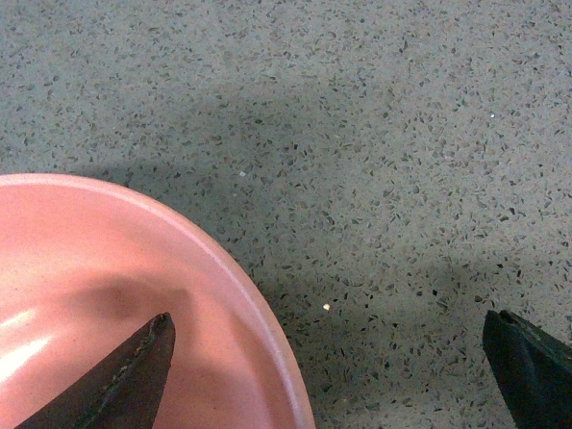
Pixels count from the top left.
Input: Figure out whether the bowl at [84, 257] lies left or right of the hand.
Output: It's left for the bowl at [84, 257].
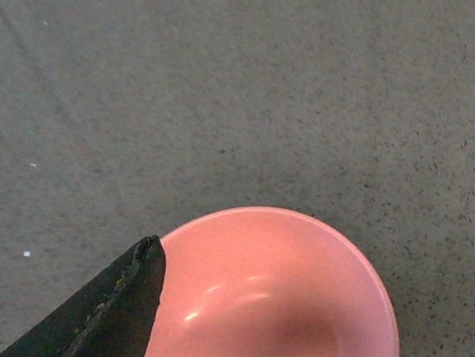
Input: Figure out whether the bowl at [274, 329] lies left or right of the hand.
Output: It's left for the bowl at [274, 329].
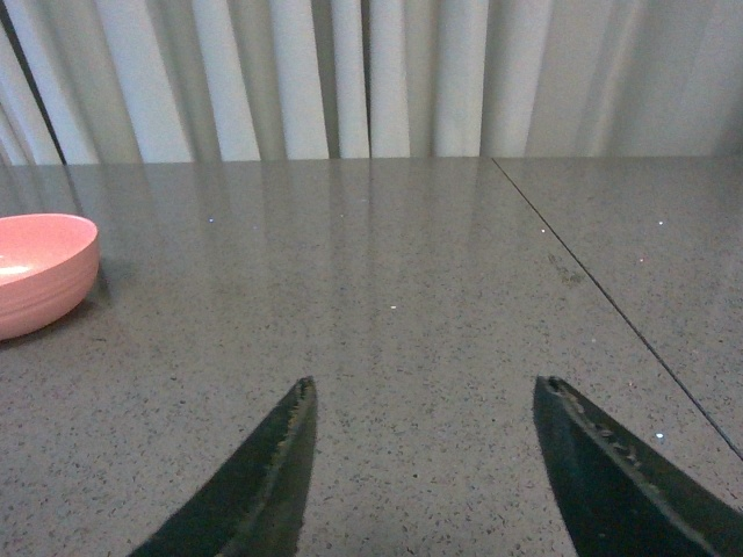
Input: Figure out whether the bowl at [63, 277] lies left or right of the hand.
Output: It's left for the bowl at [63, 277].
